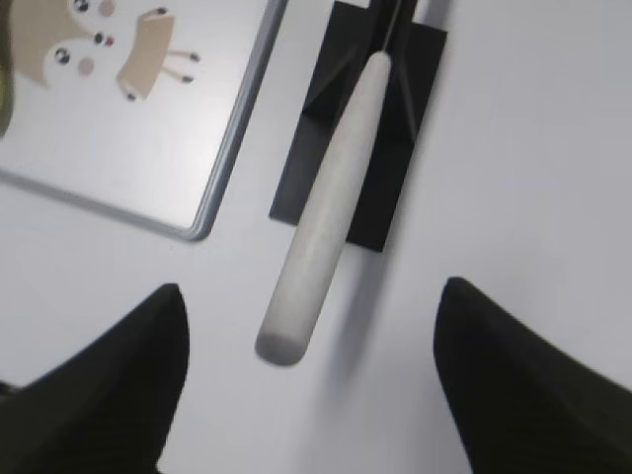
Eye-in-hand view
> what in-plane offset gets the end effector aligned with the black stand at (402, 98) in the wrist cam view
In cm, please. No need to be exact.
5 centimeters right and 3 centimeters up
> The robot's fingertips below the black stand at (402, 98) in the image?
yes
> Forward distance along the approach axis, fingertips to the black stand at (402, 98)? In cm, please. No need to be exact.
15 centimeters
